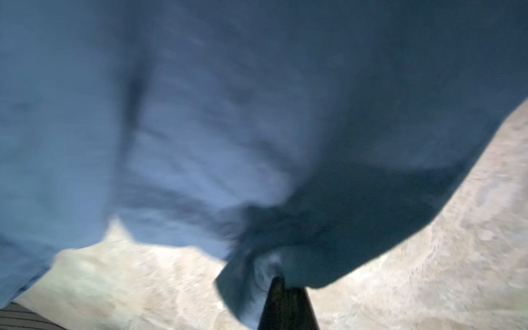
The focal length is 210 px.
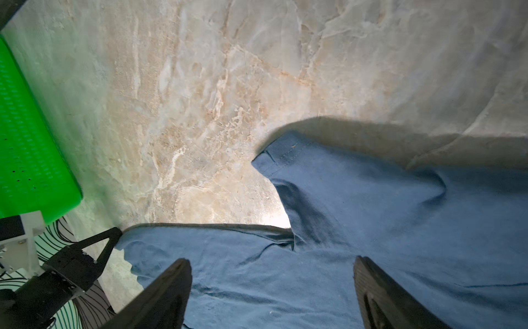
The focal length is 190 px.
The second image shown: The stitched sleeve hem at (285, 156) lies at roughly 6.0 inches from the camera.
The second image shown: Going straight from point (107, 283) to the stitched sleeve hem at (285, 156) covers 27.9 inches.
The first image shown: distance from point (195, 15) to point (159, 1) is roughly 0.4 inches
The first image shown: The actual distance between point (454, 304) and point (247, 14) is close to 7.0 inches.
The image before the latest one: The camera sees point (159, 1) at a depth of 2.6 inches.
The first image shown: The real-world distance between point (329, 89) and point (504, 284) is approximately 5.4 inches.
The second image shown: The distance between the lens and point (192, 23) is 6.2 inches.
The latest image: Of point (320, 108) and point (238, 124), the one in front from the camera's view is point (320, 108).
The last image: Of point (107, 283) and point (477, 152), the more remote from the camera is point (107, 283).
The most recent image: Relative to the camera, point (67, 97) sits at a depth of 11.3 inches.
